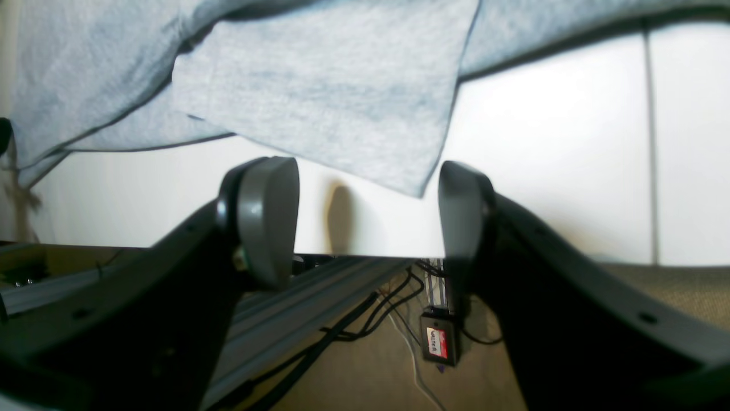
Comparing pixel column 56, row 127 and pixel column 535, row 79, the more distant object is pixel column 56, row 127.
Comparing pixel column 396, row 107 and pixel column 590, row 75, the more distant object is pixel column 396, row 107.
A string stretched from pixel column 595, row 233 to pixel column 618, row 24 would measure sixty-one millimetres.
Measured point to point, pixel column 56, row 127 and pixel column 615, row 206 are four hundred thirty-three millimetres apart.
In this image, the depth of pixel column 618, row 24 is roughly eighty-eight millimetres.
The depth of pixel column 615, row 206 is ninety-four millimetres.
Pixel column 595, row 233 appears at a camera distance of ninety-seven millimetres.
